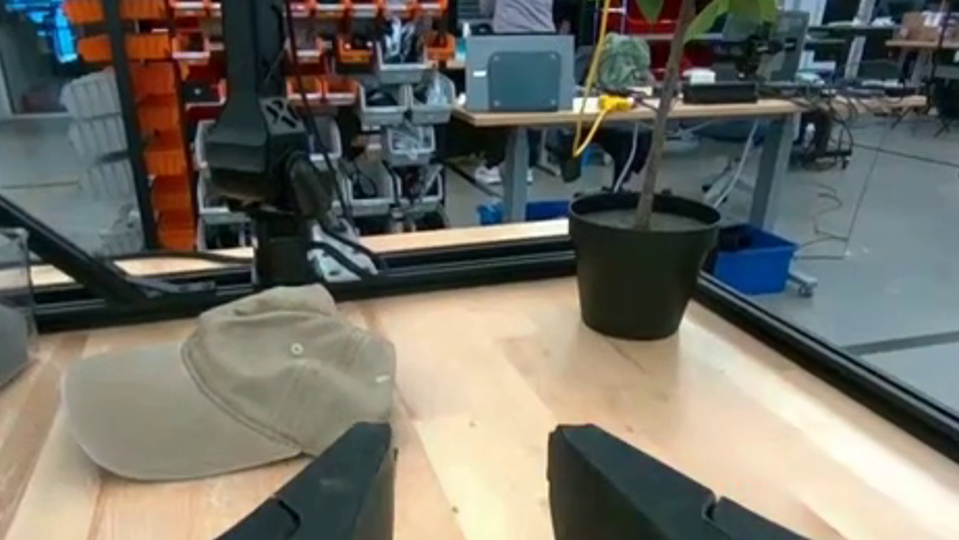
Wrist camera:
Input: hmm, the beige hat at (x=221, y=403)... left of my hand or right?
Options: right | left
Output: left
Input: Teleop check — nudging the hand 7 inches forward, would it still be short of the beige hat at (x=221, y=403)?
Options: Yes | No
Output: Yes
